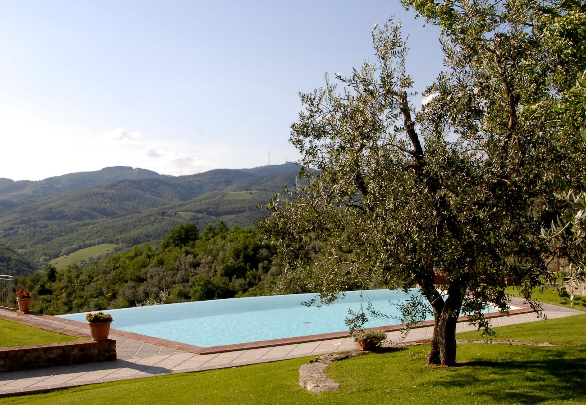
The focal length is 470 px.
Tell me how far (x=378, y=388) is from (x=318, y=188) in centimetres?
303

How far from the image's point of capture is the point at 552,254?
17.4ft

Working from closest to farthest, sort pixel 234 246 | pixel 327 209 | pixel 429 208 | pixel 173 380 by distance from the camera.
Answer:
pixel 429 208
pixel 327 209
pixel 173 380
pixel 234 246

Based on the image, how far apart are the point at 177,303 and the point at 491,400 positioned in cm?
1389

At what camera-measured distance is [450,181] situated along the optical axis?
16.7 feet

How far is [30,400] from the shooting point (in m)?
7.48

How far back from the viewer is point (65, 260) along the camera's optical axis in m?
55.6

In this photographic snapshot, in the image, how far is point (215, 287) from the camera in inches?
851

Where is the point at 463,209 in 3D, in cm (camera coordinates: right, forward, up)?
(183, 500, -8)

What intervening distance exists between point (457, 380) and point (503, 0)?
5400 mm

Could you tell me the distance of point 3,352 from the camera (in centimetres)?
914

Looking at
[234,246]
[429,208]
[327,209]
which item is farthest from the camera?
[234,246]

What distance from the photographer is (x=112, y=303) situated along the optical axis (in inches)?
851

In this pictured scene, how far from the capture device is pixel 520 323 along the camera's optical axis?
12250mm

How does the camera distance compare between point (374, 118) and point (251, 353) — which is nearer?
point (374, 118)

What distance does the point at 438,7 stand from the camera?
9016 mm

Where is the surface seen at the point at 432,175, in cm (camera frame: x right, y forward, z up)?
(160, 535, 31)

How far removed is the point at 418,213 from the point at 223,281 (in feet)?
59.8

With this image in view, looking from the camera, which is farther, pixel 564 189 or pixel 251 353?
pixel 251 353

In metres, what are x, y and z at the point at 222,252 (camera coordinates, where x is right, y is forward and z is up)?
(-3.76, 24.80, -2.64)

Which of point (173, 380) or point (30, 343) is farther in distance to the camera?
point (30, 343)

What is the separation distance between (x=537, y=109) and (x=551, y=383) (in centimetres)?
370

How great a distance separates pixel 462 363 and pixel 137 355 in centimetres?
680
